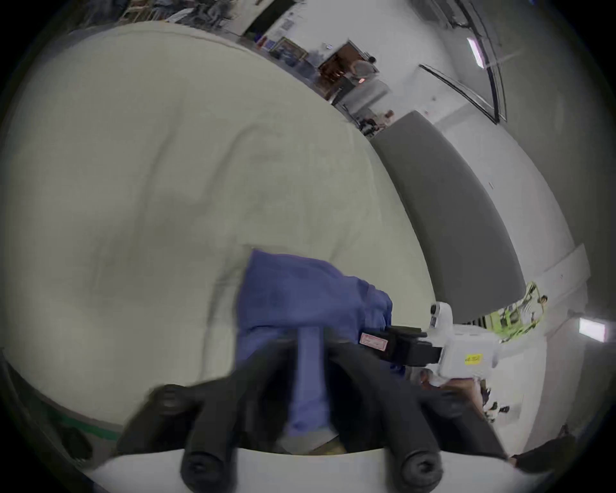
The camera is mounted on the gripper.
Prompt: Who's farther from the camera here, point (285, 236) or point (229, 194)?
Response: point (285, 236)

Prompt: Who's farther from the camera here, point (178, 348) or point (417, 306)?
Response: point (417, 306)

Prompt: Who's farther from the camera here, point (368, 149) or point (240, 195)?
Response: point (368, 149)

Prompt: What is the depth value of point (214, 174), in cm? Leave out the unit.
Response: 20.2

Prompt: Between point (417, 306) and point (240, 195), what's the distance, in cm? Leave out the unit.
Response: 60.2

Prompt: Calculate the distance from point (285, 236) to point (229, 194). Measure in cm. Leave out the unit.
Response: 9.2

